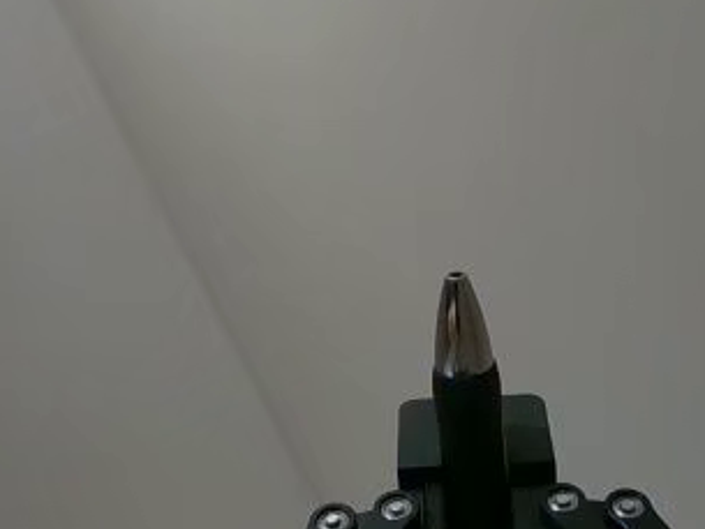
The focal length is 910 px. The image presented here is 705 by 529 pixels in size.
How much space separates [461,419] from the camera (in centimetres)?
15.1

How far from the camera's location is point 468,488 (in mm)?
153

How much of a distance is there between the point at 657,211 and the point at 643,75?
57 mm

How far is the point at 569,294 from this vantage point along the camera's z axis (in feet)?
1.376

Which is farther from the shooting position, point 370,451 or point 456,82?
point 370,451

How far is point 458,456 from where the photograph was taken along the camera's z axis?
0.152 metres

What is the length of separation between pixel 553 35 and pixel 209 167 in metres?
0.457

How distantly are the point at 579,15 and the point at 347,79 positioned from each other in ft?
0.601

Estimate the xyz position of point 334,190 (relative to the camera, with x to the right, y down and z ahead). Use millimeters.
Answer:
(-11, -47, 572)

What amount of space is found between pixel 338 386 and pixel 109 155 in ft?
1.109

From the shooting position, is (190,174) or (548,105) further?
(190,174)

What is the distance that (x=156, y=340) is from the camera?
0.936m

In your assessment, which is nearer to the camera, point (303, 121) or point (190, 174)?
point (303, 121)

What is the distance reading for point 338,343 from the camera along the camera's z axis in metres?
0.708

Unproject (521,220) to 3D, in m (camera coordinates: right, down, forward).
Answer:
(0.079, -0.021, 0.422)

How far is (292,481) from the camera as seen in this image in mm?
1005

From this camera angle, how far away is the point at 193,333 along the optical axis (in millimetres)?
953

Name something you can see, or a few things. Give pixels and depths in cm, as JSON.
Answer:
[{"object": "pen", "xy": [461, 430], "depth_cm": 15.1}]
